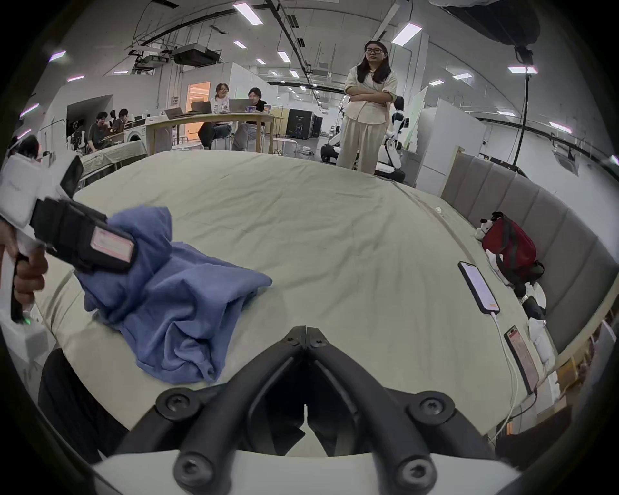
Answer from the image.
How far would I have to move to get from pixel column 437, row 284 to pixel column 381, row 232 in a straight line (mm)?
Approximately 176 mm
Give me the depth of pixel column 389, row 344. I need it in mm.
Approximately 191 mm
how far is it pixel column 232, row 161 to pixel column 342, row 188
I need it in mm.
Approximately 516 mm
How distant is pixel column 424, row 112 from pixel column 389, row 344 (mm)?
Approximately 3900 mm
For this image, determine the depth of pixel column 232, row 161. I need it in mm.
Approximately 735 mm
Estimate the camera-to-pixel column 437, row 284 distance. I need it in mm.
Approximately 297 mm
